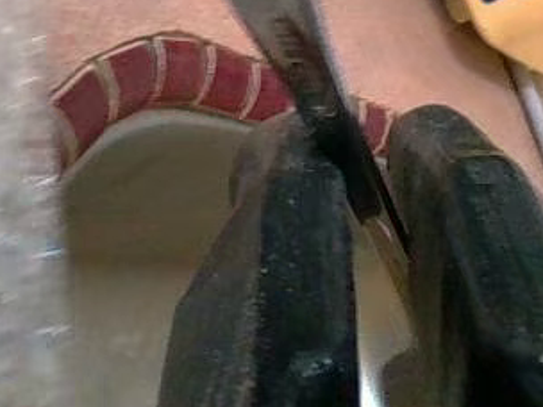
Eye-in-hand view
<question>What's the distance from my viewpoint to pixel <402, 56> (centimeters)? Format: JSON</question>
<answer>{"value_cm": 31.2}</answer>
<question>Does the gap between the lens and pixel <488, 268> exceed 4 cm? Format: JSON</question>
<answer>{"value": true}</answer>
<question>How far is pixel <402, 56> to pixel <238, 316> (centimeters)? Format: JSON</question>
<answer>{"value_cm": 26.9}</answer>
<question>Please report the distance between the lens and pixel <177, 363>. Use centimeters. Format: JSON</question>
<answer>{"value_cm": 6.5}</answer>
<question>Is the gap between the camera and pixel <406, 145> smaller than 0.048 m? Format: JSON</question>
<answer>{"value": false}</answer>
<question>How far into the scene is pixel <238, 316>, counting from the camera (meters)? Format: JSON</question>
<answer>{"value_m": 0.062}</answer>
